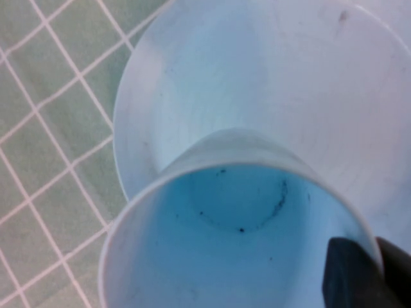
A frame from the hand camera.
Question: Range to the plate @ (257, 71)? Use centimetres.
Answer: 23.8 centimetres

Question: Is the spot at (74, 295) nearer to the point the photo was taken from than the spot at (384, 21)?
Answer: no

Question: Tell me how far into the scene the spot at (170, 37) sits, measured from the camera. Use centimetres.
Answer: 24.7 centimetres

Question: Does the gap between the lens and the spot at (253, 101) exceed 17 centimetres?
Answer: yes

